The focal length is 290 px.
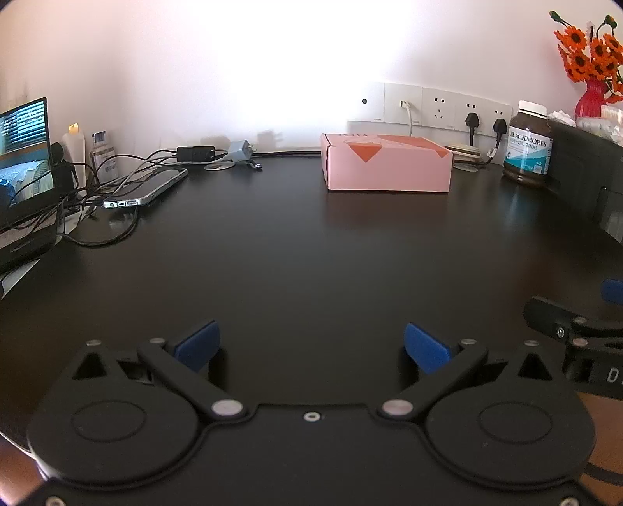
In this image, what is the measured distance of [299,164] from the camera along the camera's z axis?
0.494 meters

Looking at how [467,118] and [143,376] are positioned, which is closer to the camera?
[143,376]

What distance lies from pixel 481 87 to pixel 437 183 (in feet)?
1.297

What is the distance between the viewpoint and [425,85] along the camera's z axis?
521 millimetres

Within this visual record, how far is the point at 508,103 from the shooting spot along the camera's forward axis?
521mm

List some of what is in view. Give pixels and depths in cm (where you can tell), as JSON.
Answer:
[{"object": "lit screen", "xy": [23, 159]}, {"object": "pink box", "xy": [387, 162], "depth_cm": 35.0}, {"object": "dark desk", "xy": [295, 249], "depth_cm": 24.3}, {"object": "charger", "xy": [239, 151], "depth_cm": 48.1}, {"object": "phone", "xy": [145, 189], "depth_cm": 36.1}]

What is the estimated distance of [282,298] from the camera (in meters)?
0.189

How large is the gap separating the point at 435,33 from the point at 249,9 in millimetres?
404

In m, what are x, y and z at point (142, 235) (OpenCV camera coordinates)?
(-0.178, -0.020, 0.271)

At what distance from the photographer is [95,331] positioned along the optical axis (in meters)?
0.152

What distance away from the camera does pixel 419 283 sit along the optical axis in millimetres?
200

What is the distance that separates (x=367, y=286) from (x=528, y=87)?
74.3 centimetres

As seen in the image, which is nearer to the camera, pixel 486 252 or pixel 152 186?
pixel 486 252

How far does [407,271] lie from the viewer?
21.4 centimetres

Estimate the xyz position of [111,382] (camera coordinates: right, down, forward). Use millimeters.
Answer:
(-52, 34, 57)

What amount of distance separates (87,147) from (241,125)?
0.410 metres

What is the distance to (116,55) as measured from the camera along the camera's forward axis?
449mm

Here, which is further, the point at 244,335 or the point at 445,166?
the point at 445,166
